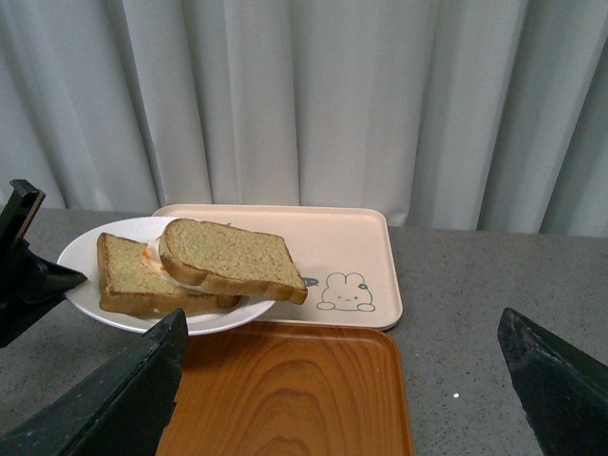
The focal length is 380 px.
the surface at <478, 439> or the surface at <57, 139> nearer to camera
The surface at <478, 439>
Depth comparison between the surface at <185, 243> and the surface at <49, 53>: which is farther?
The surface at <49, 53>
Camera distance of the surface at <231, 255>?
38cm
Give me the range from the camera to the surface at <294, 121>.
55cm
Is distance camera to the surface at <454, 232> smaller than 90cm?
Yes
